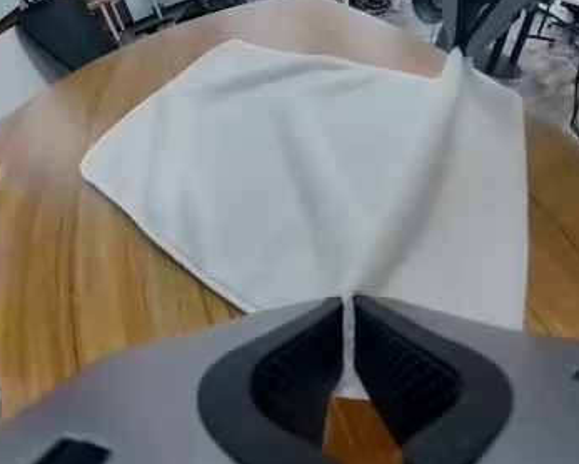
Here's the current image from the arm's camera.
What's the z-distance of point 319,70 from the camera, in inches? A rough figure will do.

11 in

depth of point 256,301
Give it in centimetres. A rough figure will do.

16 cm

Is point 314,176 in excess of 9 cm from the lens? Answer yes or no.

yes

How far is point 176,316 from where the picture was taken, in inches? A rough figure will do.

7 in

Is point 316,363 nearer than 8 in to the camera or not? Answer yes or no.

yes

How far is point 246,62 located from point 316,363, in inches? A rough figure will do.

15 in

